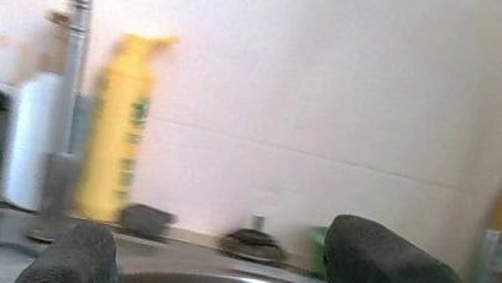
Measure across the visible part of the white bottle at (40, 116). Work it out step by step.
Actual size ~ 18.8 cm
Opposite edges: (26, 209), (57, 13)
Size in pixels = sqrt((57 - 26)**2 + (209 - 13)**2) = 198 px
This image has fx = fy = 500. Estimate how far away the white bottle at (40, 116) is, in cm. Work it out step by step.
Distance from the camera = focal length * actual size / size in pixels = 500 * 18.8 / 198 = 47.5 cm
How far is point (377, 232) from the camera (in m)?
0.091
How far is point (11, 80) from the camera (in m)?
0.521
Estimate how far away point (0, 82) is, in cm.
52.0
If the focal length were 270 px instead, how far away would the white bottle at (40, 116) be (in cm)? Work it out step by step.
Distance from the camera = focal length * actual size / size in pixels = 270 * 18.8 / 198 = 25.6 cm
